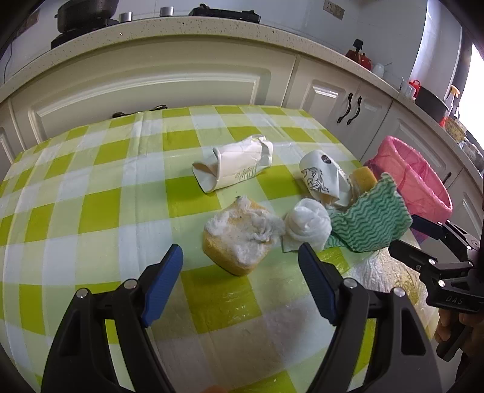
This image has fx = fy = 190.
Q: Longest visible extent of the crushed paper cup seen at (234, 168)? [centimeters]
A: 10.3
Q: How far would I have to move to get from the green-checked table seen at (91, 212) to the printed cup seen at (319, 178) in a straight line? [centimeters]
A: 26.9
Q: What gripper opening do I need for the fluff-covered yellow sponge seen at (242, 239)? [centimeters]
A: 5.6
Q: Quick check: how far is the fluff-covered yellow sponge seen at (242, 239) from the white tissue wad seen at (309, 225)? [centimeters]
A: 5.9
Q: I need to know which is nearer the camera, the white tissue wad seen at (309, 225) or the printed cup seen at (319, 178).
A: white tissue wad
